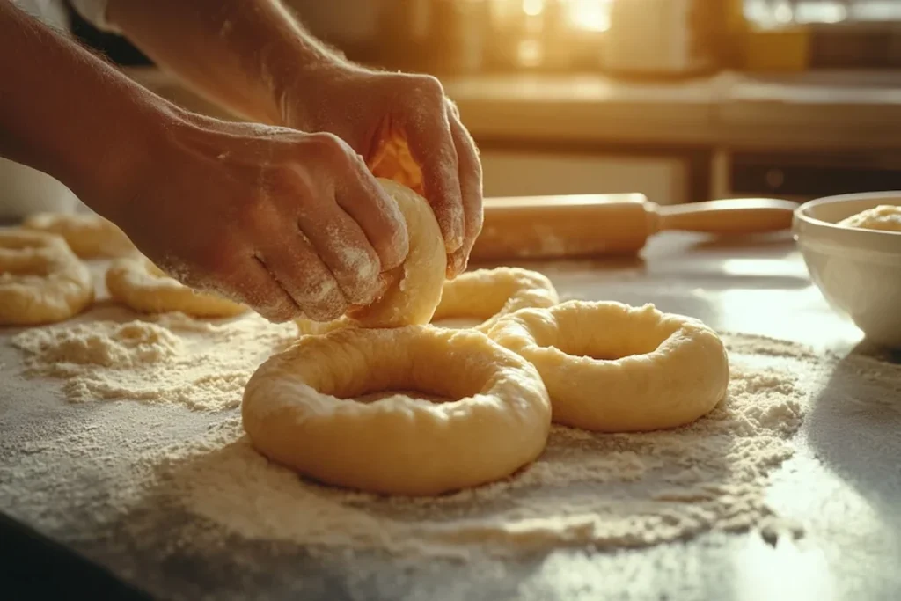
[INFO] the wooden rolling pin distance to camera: 95.3 cm
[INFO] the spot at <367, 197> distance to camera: 60.7 cm
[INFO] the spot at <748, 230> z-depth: 100.0 cm
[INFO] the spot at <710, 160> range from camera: 127.5 cm
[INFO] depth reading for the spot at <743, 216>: 99.3 cm
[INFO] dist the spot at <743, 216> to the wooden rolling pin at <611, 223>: 11.0 cm
